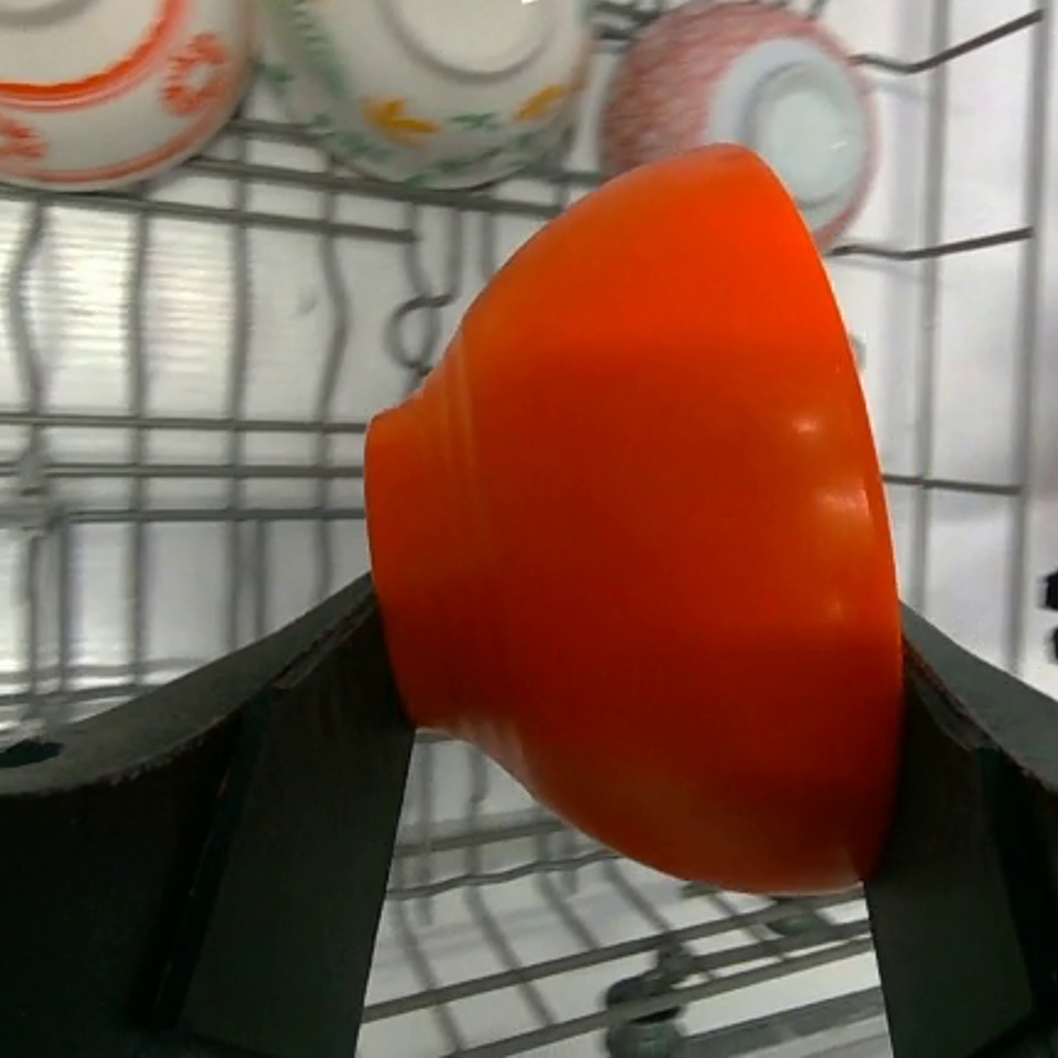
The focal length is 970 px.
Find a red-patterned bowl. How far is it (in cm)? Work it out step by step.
Position in the image: (719, 72)
Opposite edges: (622, 62), (874, 153)
Span in pixels = sqrt((874 - 622)**2 + (153 - 62)**2) = 268 px
Physical span ~ 10.2 cm
Depth = focal length * physical span / span in pixels = 970 * 10.2 / 268 = 36.9 cm
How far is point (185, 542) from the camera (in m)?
0.323
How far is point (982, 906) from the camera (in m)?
0.079
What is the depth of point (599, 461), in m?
0.103
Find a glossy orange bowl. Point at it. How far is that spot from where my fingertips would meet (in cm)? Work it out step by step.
Where the fingertips would meet: at (636, 588), depth ~ 14.9 cm
Glossy orange bowl: at (638, 579), depth ~ 10.0 cm
Forward = object depth - fingertip depth = 10.0 - 14.9 = -4.9 cm
Right of the fingertips ~ 0.2 cm
Down from the fingertips ~ -0.7 cm
Straight-line distance = sqrt(forward**2 + right**2 + down**2) = sqrt((-4.9)**2 + 0.2**2 + (-0.7)**2) = 5.0 cm
